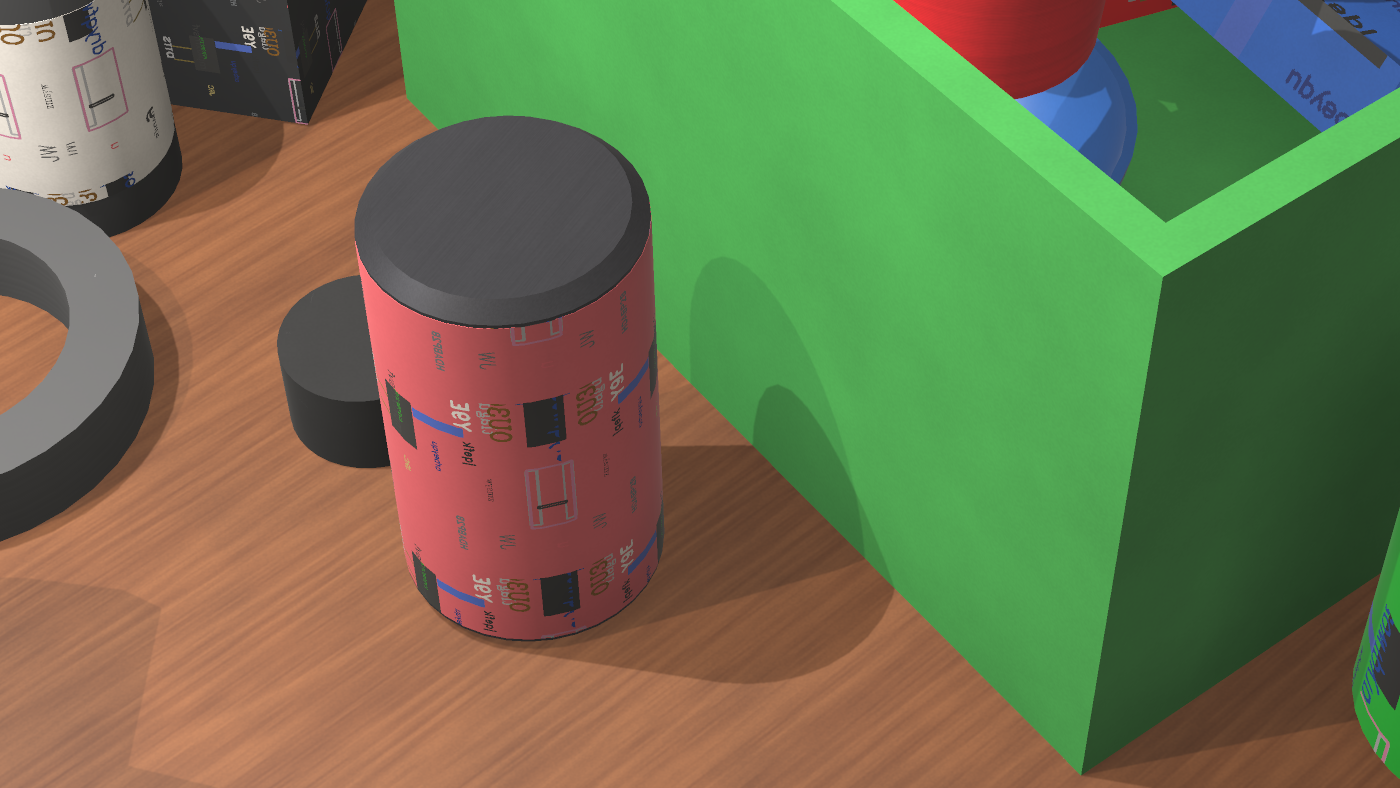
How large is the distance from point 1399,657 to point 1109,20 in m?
0.268

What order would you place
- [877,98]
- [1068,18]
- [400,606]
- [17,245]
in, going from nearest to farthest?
[877,98] → [1068,18] → [400,606] → [17,245]

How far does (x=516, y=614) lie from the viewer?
2.127 ft

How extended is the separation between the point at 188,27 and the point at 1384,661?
381mm

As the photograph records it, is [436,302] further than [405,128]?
No

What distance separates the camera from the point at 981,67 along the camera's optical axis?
62.2 centimetres

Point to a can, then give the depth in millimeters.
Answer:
[517, 372], 583 millimeters

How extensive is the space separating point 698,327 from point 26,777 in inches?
7.99

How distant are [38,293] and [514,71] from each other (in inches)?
5.74

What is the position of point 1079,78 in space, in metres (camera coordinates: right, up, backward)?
(0.107, 0.089, -0.750)

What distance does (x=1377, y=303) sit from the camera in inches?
22.51

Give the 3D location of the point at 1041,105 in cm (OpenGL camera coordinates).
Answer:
(9.7, 8.2, -76.0)

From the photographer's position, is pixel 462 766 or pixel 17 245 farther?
pixel 17 245

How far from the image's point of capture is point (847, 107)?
22.69 inches

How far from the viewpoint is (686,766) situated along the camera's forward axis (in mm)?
636

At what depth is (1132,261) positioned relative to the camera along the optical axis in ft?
1.680

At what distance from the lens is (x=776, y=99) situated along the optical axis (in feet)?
1.974

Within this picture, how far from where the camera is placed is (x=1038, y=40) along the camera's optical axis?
0.620 meters
